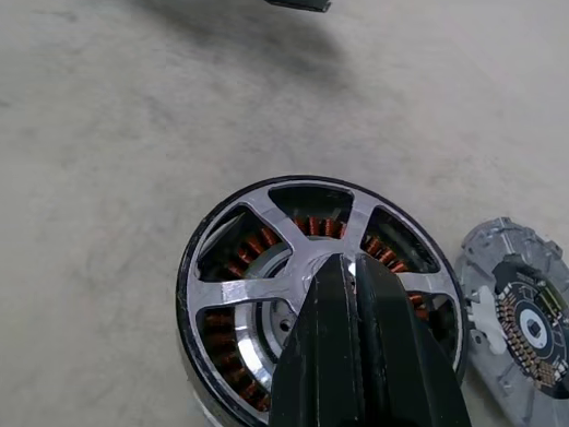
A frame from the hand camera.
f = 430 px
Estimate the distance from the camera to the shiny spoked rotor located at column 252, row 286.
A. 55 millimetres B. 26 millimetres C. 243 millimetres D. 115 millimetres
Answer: D.
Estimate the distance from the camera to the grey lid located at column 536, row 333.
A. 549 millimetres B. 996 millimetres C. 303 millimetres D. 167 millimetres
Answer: D.
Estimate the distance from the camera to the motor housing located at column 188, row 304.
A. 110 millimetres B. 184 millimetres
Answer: A.
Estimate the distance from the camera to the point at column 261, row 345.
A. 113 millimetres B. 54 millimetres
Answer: A.
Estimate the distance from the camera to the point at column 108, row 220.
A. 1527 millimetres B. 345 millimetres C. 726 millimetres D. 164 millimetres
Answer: D.
